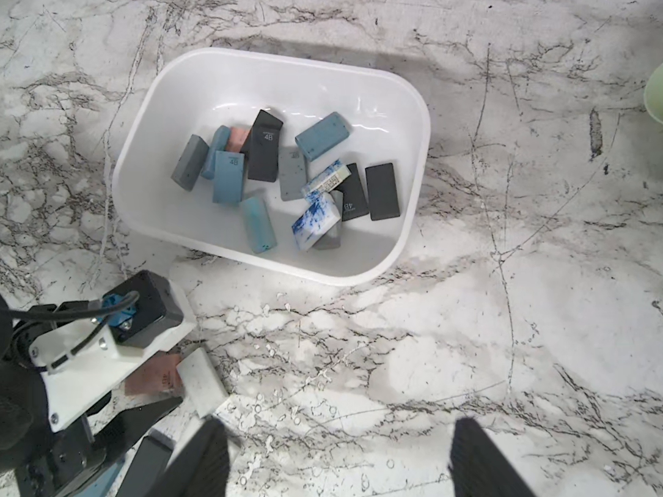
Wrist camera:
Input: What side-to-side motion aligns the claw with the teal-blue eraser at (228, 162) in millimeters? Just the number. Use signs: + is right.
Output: -105
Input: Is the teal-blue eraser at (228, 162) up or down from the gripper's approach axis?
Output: down
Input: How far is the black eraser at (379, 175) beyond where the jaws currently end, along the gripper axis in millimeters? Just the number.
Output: 276
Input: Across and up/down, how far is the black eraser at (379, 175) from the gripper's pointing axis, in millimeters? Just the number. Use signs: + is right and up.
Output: [30, -45]
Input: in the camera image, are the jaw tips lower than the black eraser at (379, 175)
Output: yes
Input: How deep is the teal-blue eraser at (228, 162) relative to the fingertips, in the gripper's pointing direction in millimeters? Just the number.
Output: 288
